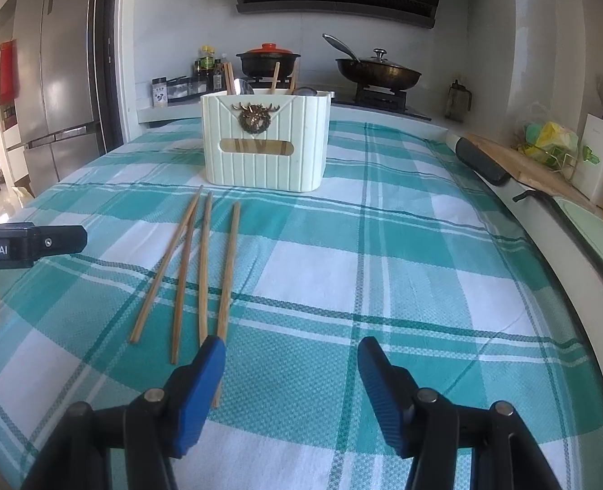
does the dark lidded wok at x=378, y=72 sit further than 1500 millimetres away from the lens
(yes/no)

No.

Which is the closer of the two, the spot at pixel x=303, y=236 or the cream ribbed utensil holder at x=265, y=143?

The spot at pixel x=303, y=236.

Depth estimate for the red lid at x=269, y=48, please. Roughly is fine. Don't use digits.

Eight hundred seventy-three millimetres.

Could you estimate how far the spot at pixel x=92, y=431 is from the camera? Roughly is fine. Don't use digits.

Forty-eight millimetres.

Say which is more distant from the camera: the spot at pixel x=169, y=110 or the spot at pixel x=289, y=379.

The spot at pixel x=169, y=110.

